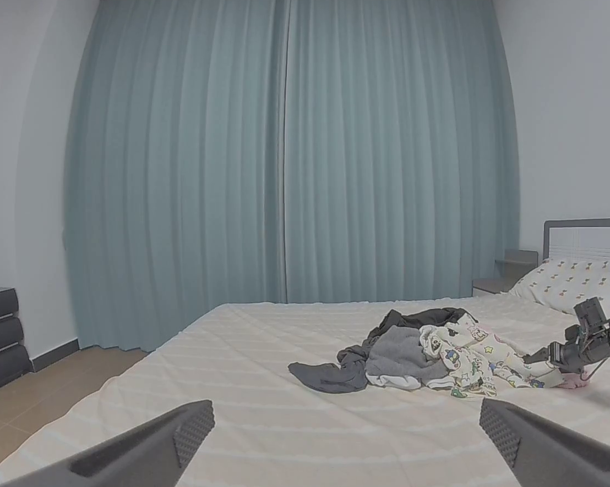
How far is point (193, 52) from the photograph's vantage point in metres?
1.749

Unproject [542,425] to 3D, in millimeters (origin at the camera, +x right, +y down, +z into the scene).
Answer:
(67, 53, 55)

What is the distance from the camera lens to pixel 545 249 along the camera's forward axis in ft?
4.551

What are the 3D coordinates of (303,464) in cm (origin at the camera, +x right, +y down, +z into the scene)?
(-1.3, 34.3, 37.2)

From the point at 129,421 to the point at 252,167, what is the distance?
1523 mm

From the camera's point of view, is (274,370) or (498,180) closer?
(274,370)

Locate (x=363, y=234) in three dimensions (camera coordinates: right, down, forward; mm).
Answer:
(358, -55, 1744)

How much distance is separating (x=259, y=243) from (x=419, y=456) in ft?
5.000

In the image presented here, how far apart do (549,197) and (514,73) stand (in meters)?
1.010

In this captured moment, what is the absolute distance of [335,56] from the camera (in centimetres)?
172.1

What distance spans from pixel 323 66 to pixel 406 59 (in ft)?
1.901

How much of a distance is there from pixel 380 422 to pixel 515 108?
2.278m

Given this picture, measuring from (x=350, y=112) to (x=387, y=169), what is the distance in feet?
1.430

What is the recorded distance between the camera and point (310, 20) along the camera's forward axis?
1.715 metres

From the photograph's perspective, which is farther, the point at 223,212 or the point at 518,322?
the point at 223,212

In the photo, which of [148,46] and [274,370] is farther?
[148,46]

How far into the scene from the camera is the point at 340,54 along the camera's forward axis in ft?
5.643

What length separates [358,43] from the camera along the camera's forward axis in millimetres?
1715

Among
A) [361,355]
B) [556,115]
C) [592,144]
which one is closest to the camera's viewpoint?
[361,355]

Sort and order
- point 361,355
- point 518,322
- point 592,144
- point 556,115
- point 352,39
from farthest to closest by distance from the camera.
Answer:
point 352,39
point 556,115
point 592,144
point 518,322
point 361,355

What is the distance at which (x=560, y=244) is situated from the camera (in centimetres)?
125.9

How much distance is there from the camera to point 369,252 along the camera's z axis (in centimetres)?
174.4

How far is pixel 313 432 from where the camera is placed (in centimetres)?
45.4
